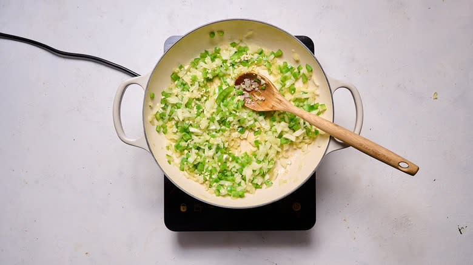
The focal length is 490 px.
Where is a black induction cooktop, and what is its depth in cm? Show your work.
Location: (240, 219)
Edges: (165, 212), (315, 195)
Size in pixels = sqrt((315 - 165)**2 + (212 - 195)**2) = 151 px
Physical size ~ 26.2 cm
Depth = focal length * physical size / size in pixels = 490 * 26.2 / 151 = 85.0 cm
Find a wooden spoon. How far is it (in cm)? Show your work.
Location: (320, 123)
Edges: (234, 81), (416, 172)
Size in pixels = sqrt((416 - 234)**2 + (172 - 81)**2) = 203 px
Physical size ~ 31.6 cm
Depth = focal length * physical size / size in pixels = 490 * 31.6 / 203 = 76.3 cm
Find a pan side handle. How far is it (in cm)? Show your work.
Location: (118, 111)
Edges: (128, 143), (129, 78)
Size in pixels = sqrt((129 - 128)**2 + (143 - 78)**2) = 65 px
Physical size ~ 10.4 cm
Depth = focal length * physical size / size in pixels = 490 * 10.4 / 65 = 78.4 cm
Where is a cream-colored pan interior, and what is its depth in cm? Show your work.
Location: (192, 52)
Edges: (207, 25), (272, 201)
Size in pixels = sqrt((272 - 207)**2 + (201 - 25)**2) = 188 px
Physical size ~ 31.8 cm
Depth = focal length * physical size / size in pixels = 490 * 31.8 / 188 = 82.9 cm
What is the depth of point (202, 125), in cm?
83.0
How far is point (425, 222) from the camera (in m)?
0.925
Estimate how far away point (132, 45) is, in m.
0.930
